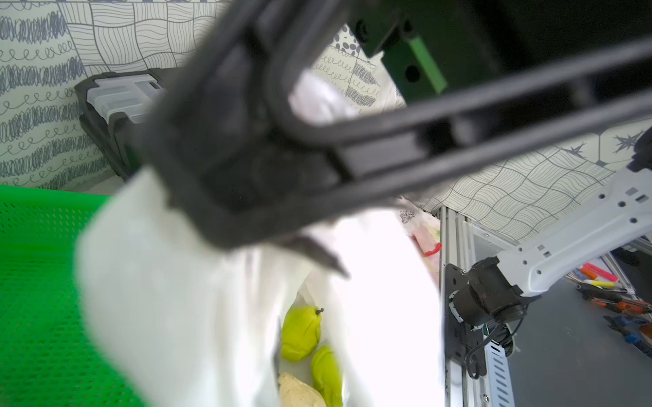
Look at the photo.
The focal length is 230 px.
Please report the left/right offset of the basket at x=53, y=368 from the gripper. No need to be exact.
To line the gripper up with the basket at x=53, y=368, it needs to move 32 cm to the left.
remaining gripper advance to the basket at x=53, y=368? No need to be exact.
In the pointing direction, the distance still to close between the jaws and the basket at x=53, y=368 is 9 cm.
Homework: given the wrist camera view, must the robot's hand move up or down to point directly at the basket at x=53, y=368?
The gripper, to aim squarely at the basket at x=53, y=368, must move in the image down.
